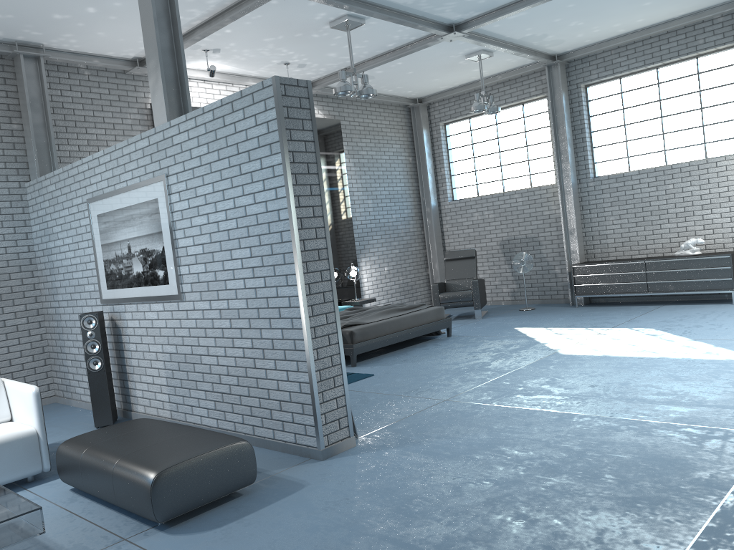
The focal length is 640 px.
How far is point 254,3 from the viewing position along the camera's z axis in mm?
6313

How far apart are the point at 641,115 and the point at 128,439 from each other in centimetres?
881

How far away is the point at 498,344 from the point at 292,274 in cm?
409

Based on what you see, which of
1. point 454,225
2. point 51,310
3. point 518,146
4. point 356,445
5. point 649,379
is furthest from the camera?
point 454,225

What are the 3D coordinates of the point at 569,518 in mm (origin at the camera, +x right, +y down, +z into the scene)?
(935, 1124, 2935)

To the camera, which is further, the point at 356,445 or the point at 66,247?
the point at 66,247

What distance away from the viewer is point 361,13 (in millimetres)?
6927

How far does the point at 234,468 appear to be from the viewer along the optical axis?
3619 mm

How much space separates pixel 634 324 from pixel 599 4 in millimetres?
4009

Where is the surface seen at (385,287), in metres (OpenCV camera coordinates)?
(0.33, 0.23, 11.42)

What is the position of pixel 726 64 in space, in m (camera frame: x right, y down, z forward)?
(5.01, -2.93, 8.87)

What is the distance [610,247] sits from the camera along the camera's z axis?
10075 millimetres

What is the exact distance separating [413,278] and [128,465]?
8.87m

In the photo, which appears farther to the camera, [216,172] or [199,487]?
[216,172]

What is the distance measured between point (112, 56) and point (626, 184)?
24.5 feet

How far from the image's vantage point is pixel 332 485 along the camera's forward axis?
369 centimetres

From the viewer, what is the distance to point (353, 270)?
33.4ft

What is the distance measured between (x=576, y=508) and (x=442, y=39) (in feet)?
21.6

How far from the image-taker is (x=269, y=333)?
4387 millimetres

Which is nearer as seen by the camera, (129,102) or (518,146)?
(129,102)

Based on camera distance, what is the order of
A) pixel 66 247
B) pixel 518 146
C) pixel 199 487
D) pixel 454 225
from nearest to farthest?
pixel 199 487
pixel 66 247
pixel 518 146
pixel 454 225

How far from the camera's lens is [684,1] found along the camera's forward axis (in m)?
8.17

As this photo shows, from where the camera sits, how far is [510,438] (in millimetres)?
4147
